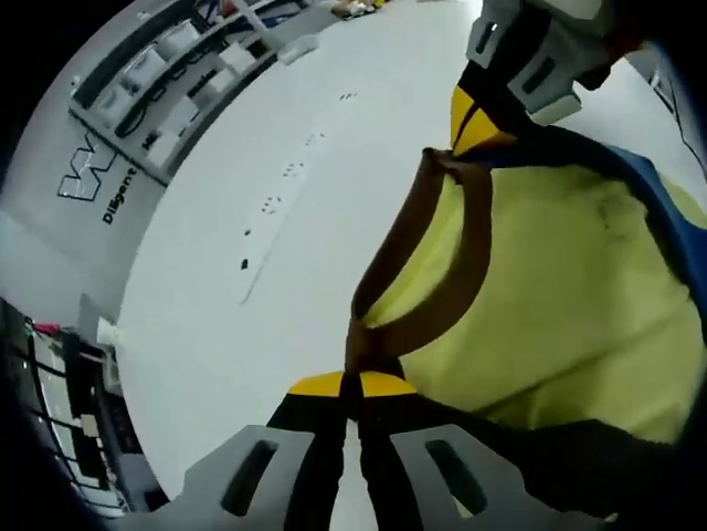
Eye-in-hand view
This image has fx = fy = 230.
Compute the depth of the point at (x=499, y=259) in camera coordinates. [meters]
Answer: ~0.107 meters
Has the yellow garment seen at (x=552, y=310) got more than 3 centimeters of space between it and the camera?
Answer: yes
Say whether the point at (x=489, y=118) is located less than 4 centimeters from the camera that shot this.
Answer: no
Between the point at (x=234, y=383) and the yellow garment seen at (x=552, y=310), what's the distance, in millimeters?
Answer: ~220 millimeters
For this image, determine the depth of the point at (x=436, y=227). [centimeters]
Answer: ~12.8 centimeters
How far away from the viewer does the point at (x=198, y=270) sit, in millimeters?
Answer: ~230 millimeters
